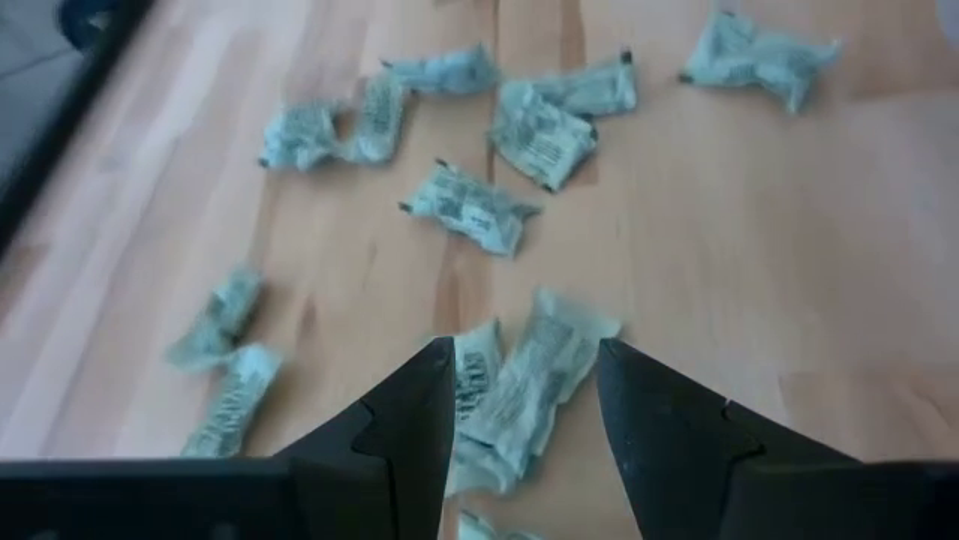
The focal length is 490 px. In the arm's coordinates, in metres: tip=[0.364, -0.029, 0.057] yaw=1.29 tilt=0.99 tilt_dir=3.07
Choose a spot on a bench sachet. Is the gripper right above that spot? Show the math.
Bench sachet: pixel (528, 377)
Where the gripper would land: (568, 426)
Offset right in the image ≈ -0.009 m
Offset up in the image ≈ 0.012 m
Image right, in the arm's axes = (cos(yaw), sin(yaw)) = (cos(1.29), sin(1.29)) = (0.277, 0.961)
Image up, in the arm's axes = (-sin(yaw), cos(yaw)) = (-0.961, 0.277)
Move = offset right × image right + offset up × image up = -0.009 × (0.277, 0.961) + 0.012 × (-0.961, 0.277) = (-0.014, -0.005) m
New position = tip + move = (0.364, -0.029) + (-0.014, -0.005) = (0.350, -0.034) m
Length of the move = √((-0.014)² + (-0.005)²) = 0.015 m
Lined up (within 0.02 m)? 0.015 < 0.02, so yes
